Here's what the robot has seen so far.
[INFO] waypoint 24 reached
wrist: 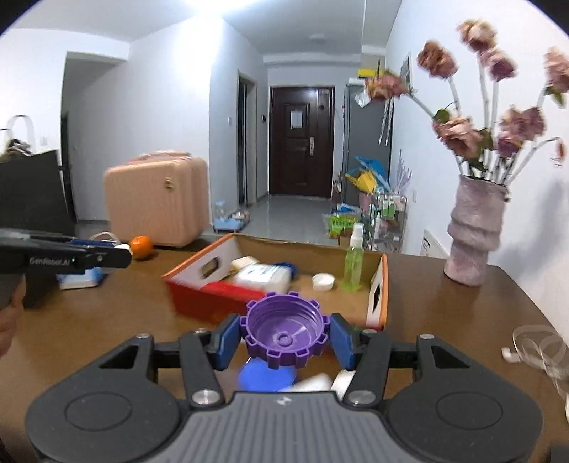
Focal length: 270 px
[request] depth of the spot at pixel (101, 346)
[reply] 32 centimetres
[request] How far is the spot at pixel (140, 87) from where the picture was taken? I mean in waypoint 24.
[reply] 248 centimetres
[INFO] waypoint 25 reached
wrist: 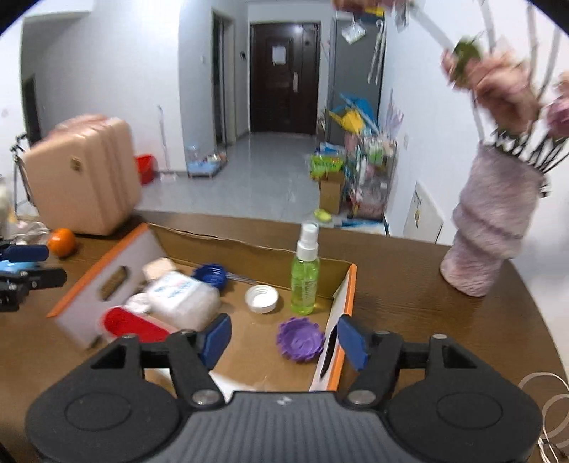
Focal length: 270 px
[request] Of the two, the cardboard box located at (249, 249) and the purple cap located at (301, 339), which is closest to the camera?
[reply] the purple cap
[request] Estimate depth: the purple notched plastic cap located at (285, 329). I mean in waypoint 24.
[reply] 15 centimetres
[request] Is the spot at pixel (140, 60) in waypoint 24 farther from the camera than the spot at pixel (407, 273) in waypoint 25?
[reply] yes
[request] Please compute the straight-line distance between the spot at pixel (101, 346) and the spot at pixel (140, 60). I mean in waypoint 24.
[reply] 367 centimetres
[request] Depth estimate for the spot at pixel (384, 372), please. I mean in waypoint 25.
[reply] 7 centimetres
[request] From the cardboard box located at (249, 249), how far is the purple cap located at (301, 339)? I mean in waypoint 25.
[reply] 14 centimetres
